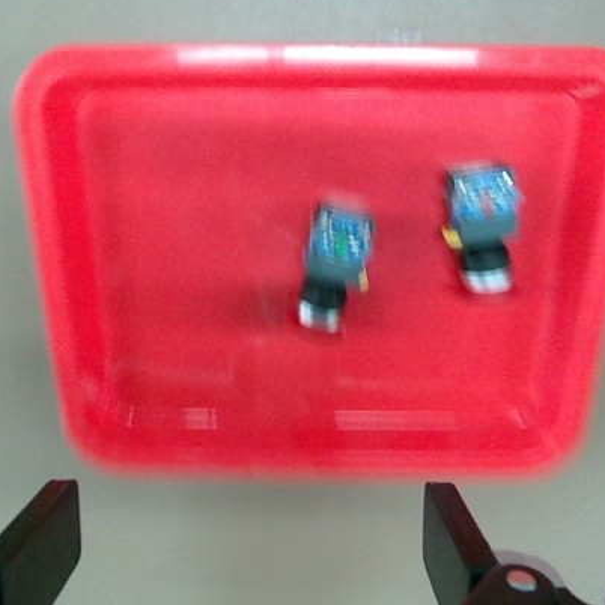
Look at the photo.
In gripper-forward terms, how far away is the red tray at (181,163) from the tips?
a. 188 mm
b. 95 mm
a

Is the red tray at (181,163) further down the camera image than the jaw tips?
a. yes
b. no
b

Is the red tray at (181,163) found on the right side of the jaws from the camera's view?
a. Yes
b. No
b

